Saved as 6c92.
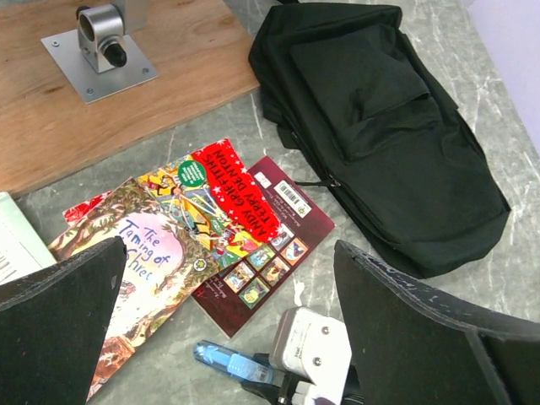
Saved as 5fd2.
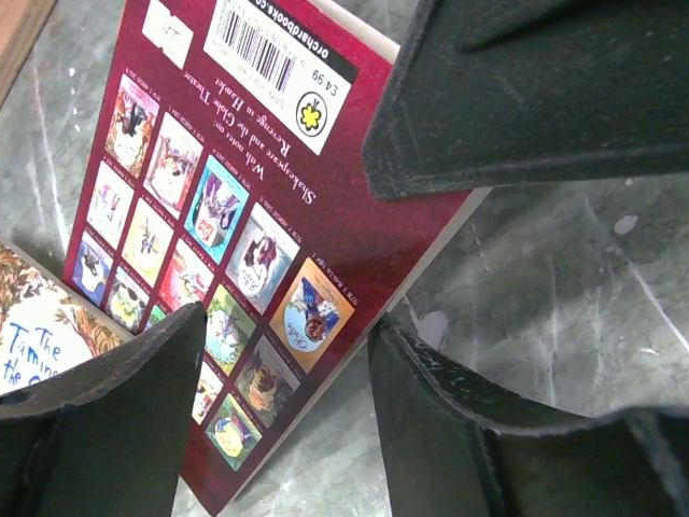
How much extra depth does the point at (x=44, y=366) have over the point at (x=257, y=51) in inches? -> 3.2 in
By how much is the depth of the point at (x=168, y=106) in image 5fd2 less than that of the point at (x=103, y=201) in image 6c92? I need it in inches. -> 8.0 in
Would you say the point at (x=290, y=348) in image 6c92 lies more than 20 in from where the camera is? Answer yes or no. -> no
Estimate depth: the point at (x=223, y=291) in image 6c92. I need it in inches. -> 15.4 in
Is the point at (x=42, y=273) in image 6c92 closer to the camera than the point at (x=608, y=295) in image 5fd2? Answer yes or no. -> yes
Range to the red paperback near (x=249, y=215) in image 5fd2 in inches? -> 5.8 in
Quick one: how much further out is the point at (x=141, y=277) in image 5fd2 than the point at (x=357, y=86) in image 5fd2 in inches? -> 2.4 in
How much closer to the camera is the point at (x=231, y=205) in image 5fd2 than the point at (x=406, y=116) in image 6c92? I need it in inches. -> 17.0 in
